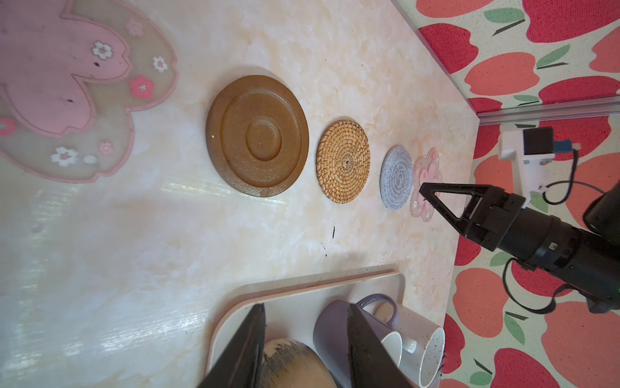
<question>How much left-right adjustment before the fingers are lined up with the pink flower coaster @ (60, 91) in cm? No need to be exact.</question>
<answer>Estimate: 15 cm to the left.</answer>
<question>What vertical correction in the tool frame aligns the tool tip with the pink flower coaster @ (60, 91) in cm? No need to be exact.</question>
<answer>Approximately 8 cm up.</answer>
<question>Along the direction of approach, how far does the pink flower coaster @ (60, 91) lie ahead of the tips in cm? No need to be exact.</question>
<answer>I'd say 9 cm.</answer>
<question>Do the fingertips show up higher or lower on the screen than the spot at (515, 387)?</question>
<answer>In the picture, the fingertips appear higher than the spot at (515, 387).</answer>
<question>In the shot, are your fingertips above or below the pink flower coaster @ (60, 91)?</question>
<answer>In the shot, the fingertips are below the pink flower coaster @ (60, 91).</answer>
